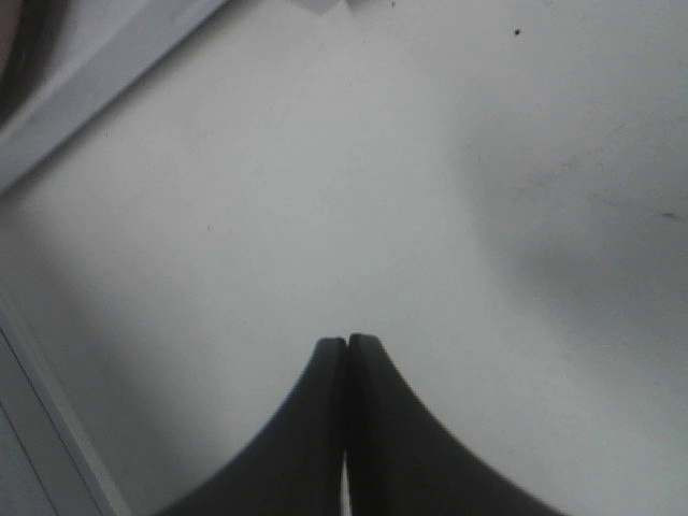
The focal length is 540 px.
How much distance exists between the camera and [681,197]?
0.520 ft

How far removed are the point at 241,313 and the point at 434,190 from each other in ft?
0.36

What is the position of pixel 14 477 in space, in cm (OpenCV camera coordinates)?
(-19.4, 14.2, 31.9)

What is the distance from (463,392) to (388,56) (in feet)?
0.42

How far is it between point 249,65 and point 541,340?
169 mm

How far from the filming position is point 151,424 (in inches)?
11.27

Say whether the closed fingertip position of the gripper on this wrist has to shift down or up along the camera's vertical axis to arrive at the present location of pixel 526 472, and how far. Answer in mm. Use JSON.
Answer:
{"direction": "down", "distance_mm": 49}

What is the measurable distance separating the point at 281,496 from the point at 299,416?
21mm

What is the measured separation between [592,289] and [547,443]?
54mm

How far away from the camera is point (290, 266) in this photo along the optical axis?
0.23 m

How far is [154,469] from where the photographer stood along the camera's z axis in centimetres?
28.6

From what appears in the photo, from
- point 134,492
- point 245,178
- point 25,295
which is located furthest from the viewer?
point 25,295

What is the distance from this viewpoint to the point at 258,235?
9.62 inches

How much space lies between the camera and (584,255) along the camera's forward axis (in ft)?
0.57

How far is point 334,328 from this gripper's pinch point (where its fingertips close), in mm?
104

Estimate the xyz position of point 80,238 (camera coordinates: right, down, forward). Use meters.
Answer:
(-0.154, 0.001, 0.315)

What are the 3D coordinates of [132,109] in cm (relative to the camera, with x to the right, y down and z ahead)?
(-11.2, -6.8, 28.6)

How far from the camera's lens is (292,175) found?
9.19 inches

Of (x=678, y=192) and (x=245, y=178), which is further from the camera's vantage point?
(x=245, y=178)

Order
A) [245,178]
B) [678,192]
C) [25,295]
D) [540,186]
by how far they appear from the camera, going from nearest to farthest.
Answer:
[678,192] → [540,186] → [245,178] → [25,295]

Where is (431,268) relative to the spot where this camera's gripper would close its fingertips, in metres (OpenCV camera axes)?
(0.033, -0.020, 0.080)

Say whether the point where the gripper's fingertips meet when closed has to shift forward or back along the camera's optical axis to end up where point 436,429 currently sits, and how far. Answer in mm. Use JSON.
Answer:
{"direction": "back", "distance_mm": 40}

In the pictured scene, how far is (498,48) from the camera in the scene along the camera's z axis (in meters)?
0.19

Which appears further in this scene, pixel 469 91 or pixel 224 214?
pixel 224 214

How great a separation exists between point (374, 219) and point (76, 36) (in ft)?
0.51

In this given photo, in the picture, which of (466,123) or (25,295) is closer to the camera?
(466,123)

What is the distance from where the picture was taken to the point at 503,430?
18.8 centimetres
